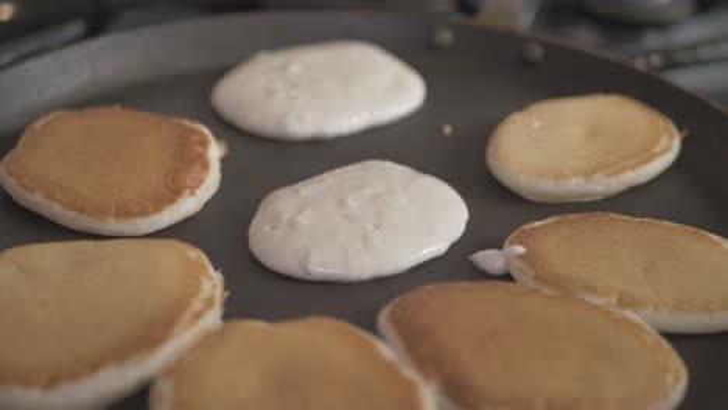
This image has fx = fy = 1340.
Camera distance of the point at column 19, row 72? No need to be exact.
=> 51 cm
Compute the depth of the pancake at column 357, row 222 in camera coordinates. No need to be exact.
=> 45 cm
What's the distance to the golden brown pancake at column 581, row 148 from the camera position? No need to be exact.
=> 48 cm
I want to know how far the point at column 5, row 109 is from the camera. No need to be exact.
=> 51 cm
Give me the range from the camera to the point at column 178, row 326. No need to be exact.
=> 41 cm
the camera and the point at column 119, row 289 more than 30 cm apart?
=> Yes
